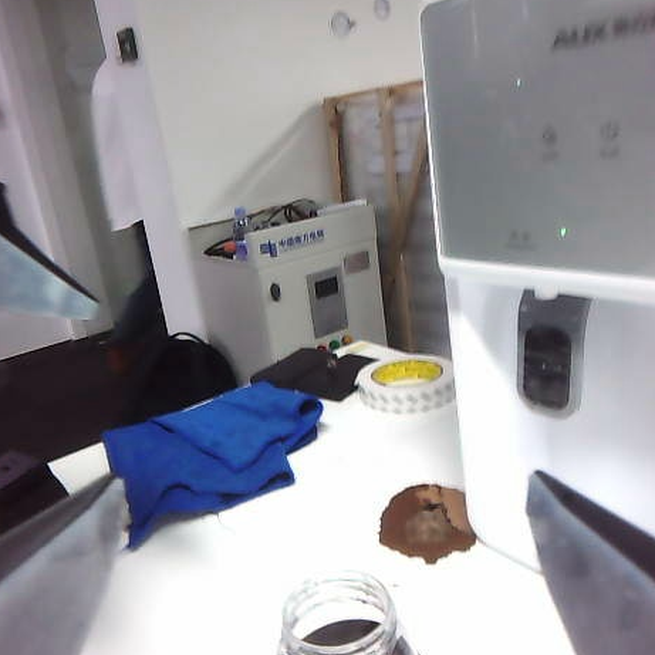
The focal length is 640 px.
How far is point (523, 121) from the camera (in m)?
0.330
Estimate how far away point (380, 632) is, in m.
0.245
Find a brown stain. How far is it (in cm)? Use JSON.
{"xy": [425, 524], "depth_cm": 50.2}
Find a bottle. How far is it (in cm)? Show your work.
Pixel: (337, 617)
Edges: (283, 615), (395, 615)
Apparent size = 395 − 283 = 112 px
True size ≈ 4.4 cm
Depth = focal length × true size ÷ apparent size = 640 × 4.4 ÷ 112 = 25.1 cm
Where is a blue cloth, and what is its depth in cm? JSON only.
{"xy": [210, 455], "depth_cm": 62.8}
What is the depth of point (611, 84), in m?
0.291
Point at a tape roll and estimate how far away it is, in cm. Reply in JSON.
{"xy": [409, 384], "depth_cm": 69.6}
